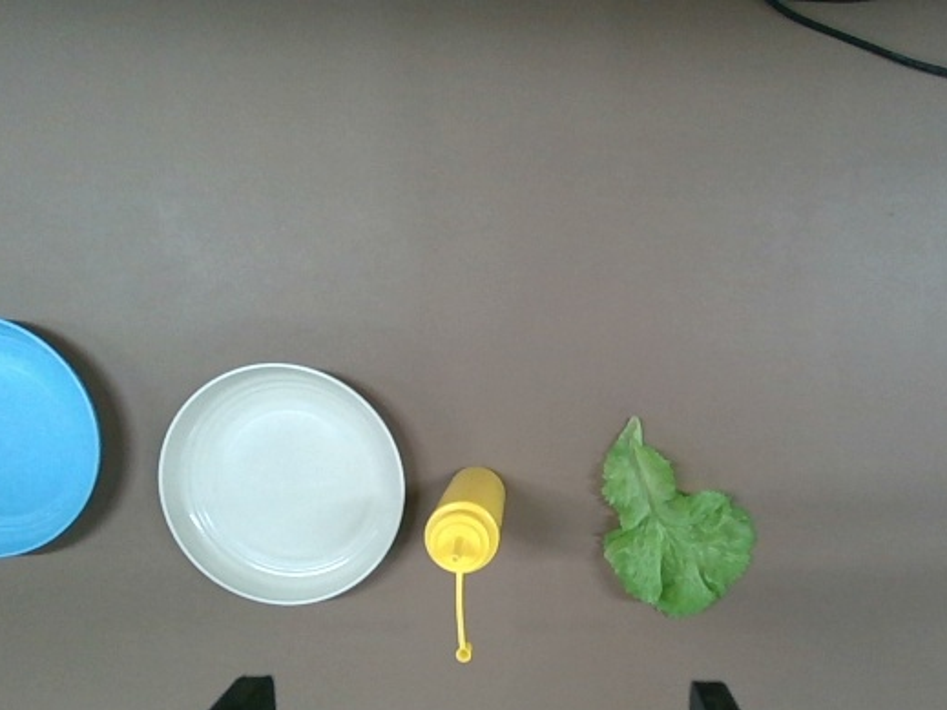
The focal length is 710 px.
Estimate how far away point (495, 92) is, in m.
0.541
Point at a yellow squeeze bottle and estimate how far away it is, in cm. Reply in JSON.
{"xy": [464, 528], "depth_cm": 44.0}
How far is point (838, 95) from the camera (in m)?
0.541
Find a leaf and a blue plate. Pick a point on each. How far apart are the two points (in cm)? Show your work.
Leaf: pixel (679, 548), depth ≈ 58.5 cm
Blue plate: pixel (22, 420), depth ≈ 57.5 cm
Gap in the image plane ≈ 55.1 cm
Depth gap = 58.5 - 57.5 = 1.0 cm
Straight-line distance = √(gap in the image plane² + depth gap²) = √(55.1² + 1.0²) = 55.1 cm
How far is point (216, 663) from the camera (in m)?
0.615
